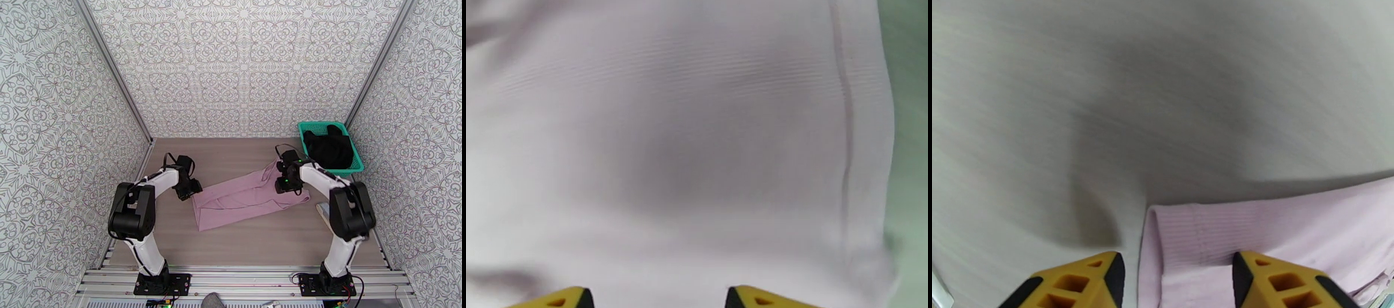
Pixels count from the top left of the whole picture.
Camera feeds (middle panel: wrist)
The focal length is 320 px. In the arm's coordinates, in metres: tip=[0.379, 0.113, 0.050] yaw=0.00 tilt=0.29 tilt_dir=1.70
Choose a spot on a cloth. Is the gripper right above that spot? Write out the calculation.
Cloth: at (666, 101)
Where the gripper would land: (673, 247)
Gap right in the picture ≈ -0.002 m
Gap up in the picture ≈ 0.060 m
Picture right, in the arm's axes = (cos(yaw), sin(yaw)) = (cos(0.00), sin(0.00)) = (1.000, 0.000)
Picture up, in the arm's axes = (-sin(yaw), cos(yaw)) = (0.000, 1.000)
Move = gap right · picture right + gap up · picture up = -0.002 · (1.000, 0.000) + 0.060 · (0.000, 1.000) = (-0.002, 0.060) m
New position = tip + move = (0.379, 0.113) + (-0.002, 0.060) = (0.377, 0.173) m
Distance to move = √((-0.002)² + 0.060²) = 0.060 m
Lined up (within 0.02 m)? 0.060 ≥ 0.02, so no
